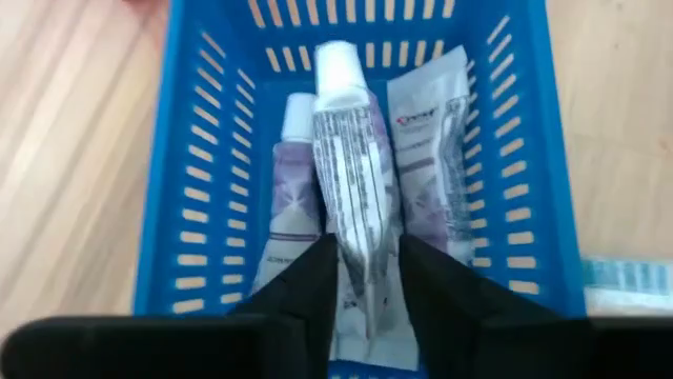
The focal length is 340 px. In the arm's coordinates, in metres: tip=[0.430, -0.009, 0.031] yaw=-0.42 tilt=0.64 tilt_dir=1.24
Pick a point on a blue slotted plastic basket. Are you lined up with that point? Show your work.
Blue slotted plastic basket: at (189, 211)
Where the gripper would land if lowered straight down: (370, 252)
Error right in the picture ≈ -0.058 m
Error up in the picture ≈ 0.012 m
Picture right, in the arm's axes = (cos(yaw), sin(yaw)) = (cos(-0.42), sin(-0.42)) = (0.913, -0.408)
Picture up, in the arm's axes = (-sin(yaw), cos(yaw)) = (0.408, 0.913)
Move = error right × picture right + error up × picture up = -0.058 × (0.913, -0.408) + 0.012 × (0.408, 0.913) = (-0.048, 0.035) m
New position = tip + move = (0.430, -0.009) + (-0.048, 0.035) = (0.382, 0.026) m
Length of the move = √((-0.048)² + 0.035²) = 0.059 m
Lined up (within 0.02 m)? 0.059 ≥ 0.02, so no
